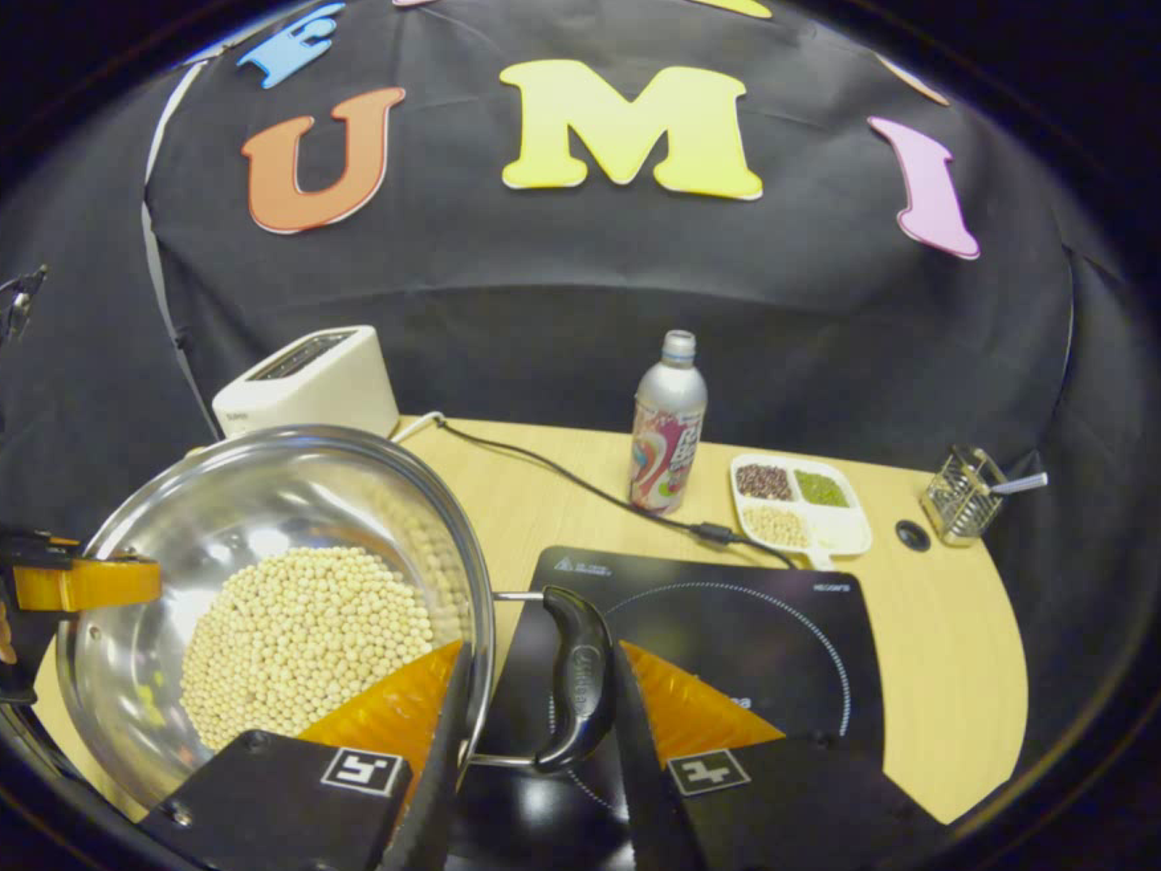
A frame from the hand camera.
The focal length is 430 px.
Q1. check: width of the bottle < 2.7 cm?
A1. no

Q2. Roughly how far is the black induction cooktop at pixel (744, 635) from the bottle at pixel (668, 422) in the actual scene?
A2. 21.4 cm

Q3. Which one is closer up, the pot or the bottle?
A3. the pot

